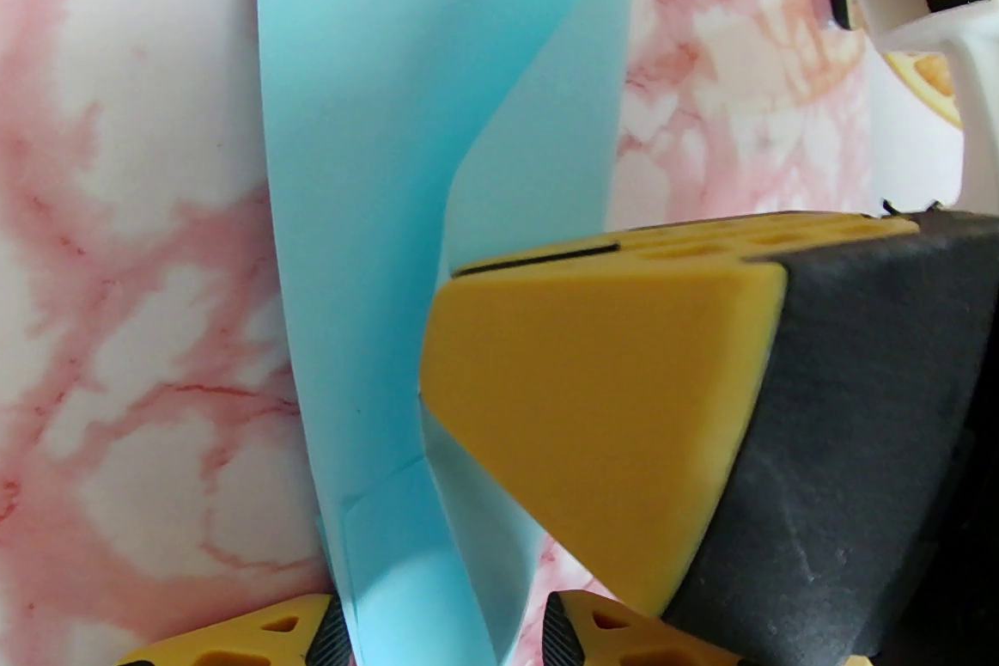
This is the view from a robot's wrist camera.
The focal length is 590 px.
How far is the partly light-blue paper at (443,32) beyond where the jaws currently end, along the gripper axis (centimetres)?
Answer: 3.0 centimetres
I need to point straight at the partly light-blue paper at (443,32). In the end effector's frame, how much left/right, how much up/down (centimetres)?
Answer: right 0.7 centimetres and up 8.6 centimetres
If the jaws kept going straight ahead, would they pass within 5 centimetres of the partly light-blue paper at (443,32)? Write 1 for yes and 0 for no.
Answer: 0
